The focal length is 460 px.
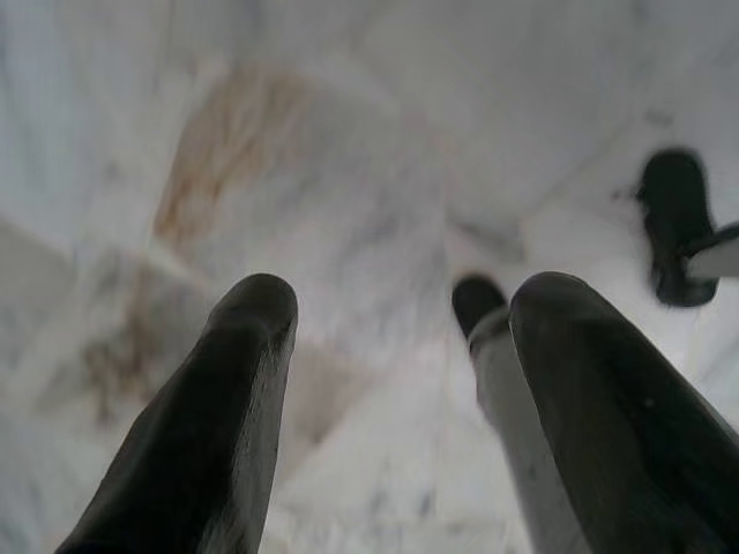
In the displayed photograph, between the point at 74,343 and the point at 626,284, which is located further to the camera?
the point at 74,343

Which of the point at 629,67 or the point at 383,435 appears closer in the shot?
the point at 629,67

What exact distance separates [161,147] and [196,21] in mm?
172

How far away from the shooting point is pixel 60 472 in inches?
31.78

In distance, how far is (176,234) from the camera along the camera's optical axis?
0.663 meters

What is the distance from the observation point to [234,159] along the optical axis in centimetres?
63.5

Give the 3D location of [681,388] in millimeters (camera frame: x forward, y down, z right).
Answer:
(74, 17, 50)

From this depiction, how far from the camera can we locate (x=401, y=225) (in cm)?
62.7

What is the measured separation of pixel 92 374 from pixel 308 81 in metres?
0.555

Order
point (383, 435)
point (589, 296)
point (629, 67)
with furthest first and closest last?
1. point (383, 435)
2. point (629, 67)
3. point (589, 296)

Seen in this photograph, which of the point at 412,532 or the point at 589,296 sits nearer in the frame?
the point at 589,296

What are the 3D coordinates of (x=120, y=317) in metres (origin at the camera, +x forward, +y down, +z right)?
(0.699, 0.053, -0.369)

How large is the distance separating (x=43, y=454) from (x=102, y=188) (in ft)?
1.596

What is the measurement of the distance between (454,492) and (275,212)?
47.8 cm

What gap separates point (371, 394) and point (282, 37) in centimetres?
49.6

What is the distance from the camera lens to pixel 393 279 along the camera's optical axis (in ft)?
2.100

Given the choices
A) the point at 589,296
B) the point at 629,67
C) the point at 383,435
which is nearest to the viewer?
the point at 589,296

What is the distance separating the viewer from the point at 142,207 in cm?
66.2

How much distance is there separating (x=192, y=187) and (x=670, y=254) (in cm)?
60.2

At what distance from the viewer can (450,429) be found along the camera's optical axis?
66.5 cm

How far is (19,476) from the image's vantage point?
82.3cm

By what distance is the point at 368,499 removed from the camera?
69.1cm

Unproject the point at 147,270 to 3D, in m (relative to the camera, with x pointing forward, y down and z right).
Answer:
(0.678, -0.017, -0.319)
